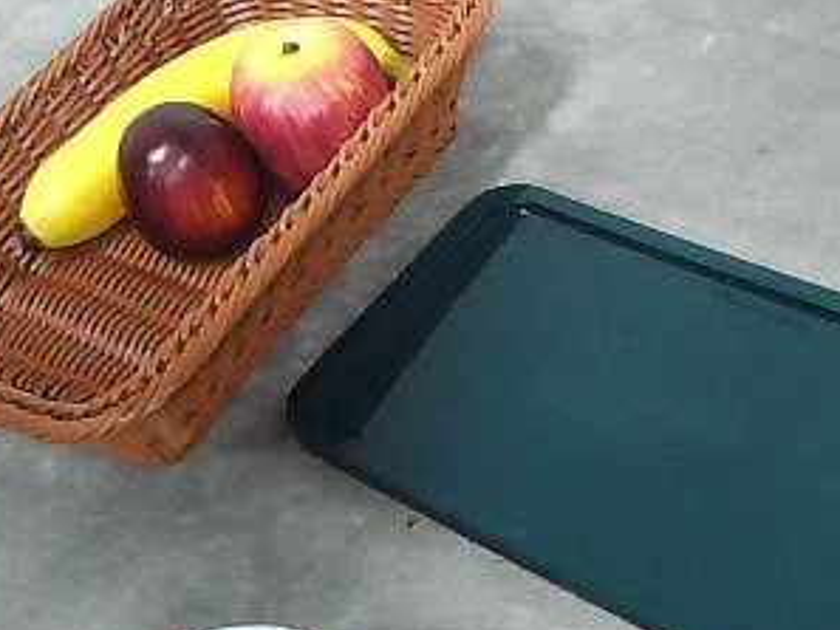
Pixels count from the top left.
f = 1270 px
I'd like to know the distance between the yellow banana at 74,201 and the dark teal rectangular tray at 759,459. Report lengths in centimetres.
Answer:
about 32.6 cm
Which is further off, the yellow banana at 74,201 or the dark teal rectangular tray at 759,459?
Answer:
the yellow banana
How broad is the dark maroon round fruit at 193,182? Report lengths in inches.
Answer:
about 2.3 in
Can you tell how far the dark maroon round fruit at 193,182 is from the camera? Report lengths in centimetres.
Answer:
about 53.9 cm
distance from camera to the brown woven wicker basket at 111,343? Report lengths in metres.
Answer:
about 0.555 m
